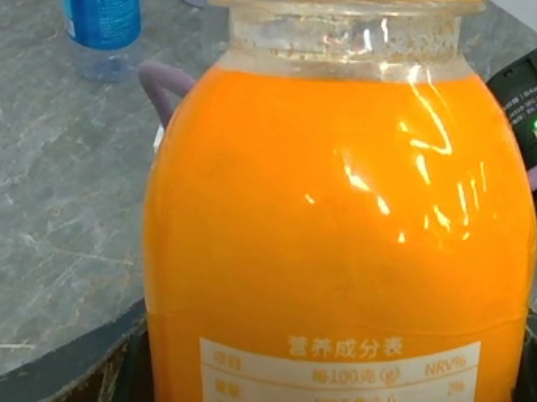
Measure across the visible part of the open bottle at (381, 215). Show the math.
True span ≈ 5.8 cm
Endpoints: (143, 215), (534, 215)
Span in pixels = 534 - 143 = 391 px
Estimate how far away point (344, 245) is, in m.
0.075
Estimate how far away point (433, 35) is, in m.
0.084
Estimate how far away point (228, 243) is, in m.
0.078
